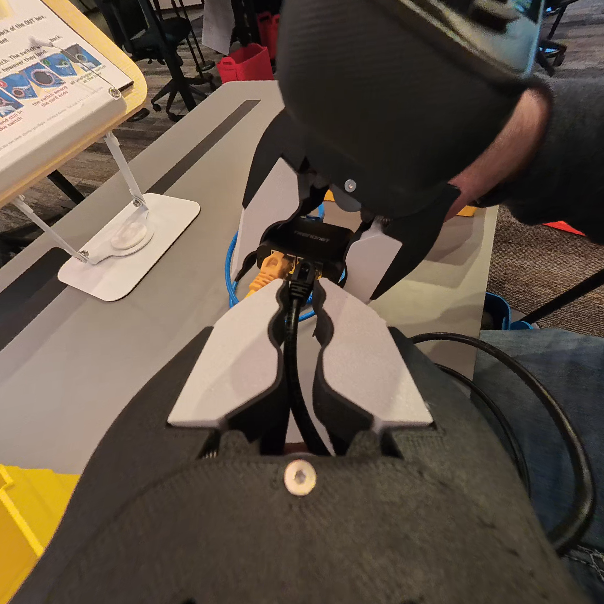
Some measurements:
Tell me how far into the scene pixel [282, 389] sits, measured from the camera. (Unit: millimeters)
Around 77 millimetres.
Tell me how far into the scene pixel [420, 565] sits, measured from the camera. (Unit: millimeters)
Around 39 millimetres.
Tell me how far into the scene pixel [270, 431] sits, measured from the camera. (Unit: millimeters)
Around 244 millimetres.
Tell me how far into the scene pixel [254, 548] sits, measured from the camera. (Unit: millimeters)
Around 41 millimetres.
Tell me how far into the scene pixel [173, 29] sits, measured from the camera. (Unit: millimeters)
Around 2053 millimetres.
